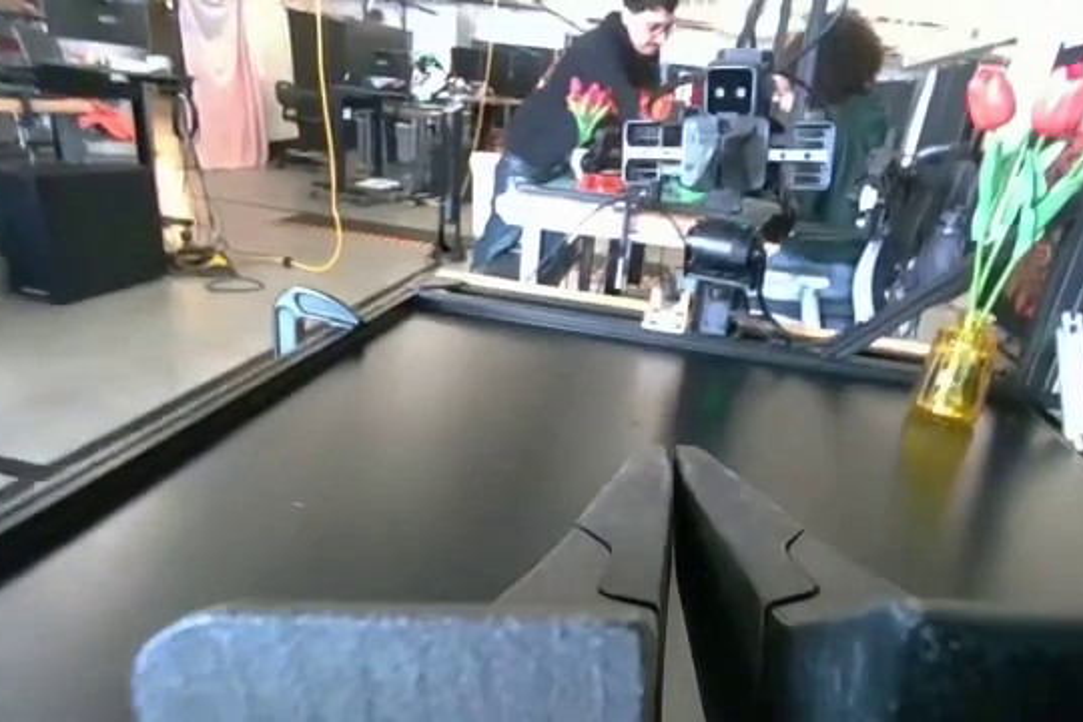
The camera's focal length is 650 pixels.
What's the camera depth reading for the yellow vase at column 953, row 388 (cm)? Answer in a sentence.
Answer:
The range from the camera to the yellow vase at column 953, row 388 is 63.5 cm.
Looking at this picture, how long is the yellow vase at column 953, row 388 (cm)? Answer in a sentence.
Answer:
Along its longest axis, the yellow vase at column 953, row 388 measures 11.1 cm.
